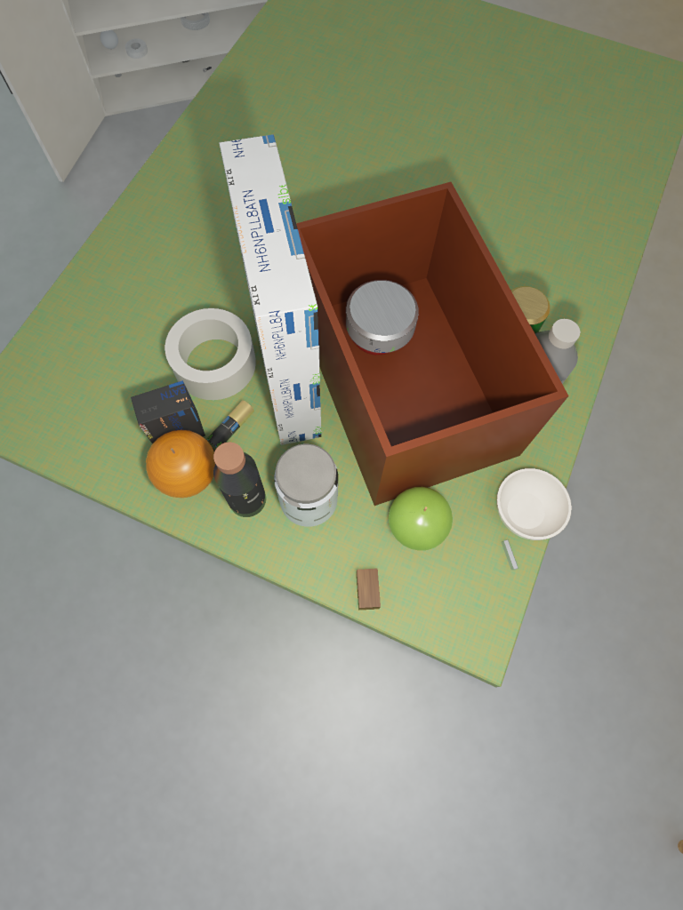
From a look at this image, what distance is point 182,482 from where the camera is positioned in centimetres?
69.0

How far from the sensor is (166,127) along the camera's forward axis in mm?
2124

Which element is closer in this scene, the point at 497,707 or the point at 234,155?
the point at 234,155

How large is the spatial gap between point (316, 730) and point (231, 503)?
0.959 m

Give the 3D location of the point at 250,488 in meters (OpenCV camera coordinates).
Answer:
(-0.098, 0.036, 0.654)

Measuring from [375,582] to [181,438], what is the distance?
0.911 feet

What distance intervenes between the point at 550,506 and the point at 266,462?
35.6 cm

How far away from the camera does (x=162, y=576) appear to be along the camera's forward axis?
61.51 inches

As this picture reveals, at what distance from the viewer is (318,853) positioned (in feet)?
4.425

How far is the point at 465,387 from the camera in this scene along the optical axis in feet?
2.648

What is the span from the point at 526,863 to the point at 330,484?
1.202 metres

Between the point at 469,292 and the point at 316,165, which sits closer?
the point at 469,292

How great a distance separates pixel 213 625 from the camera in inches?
59.89

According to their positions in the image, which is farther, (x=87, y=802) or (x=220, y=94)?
(x=87, y=802)

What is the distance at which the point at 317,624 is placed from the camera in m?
1.527

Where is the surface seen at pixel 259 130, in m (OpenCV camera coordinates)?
(-0.132, -0.520, 0.970)

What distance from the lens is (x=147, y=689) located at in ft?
4.805
